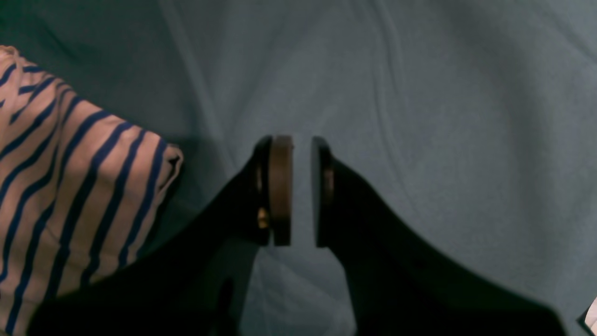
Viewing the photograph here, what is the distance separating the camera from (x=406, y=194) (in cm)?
19.0

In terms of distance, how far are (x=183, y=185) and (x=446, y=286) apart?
0.204 meters

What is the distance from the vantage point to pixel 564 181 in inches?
6.91

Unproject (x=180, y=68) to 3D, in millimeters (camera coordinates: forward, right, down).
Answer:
(207, -96, -81)

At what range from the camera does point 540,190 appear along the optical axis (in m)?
0.178

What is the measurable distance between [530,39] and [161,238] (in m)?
0.316

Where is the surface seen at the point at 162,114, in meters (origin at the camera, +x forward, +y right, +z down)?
(0.210, -0.112, -0.044)

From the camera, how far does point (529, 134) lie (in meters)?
0.177

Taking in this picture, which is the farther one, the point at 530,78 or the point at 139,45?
the point at 139,45

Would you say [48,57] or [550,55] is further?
[48,57]

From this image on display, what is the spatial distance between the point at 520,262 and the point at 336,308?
0.139m

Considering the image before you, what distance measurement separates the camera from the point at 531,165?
0.178m

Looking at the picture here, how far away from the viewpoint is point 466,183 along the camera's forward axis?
0.184 meters

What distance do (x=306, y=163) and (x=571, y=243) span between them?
19.6 cm

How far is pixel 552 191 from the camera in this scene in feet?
0.580

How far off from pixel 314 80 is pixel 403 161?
0.298ft

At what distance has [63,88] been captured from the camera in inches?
7.98

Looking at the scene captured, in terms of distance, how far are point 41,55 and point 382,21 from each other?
29.0cm

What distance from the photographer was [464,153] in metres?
0.183

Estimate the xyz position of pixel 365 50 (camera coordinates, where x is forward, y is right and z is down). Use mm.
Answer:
(189, 50, -88)
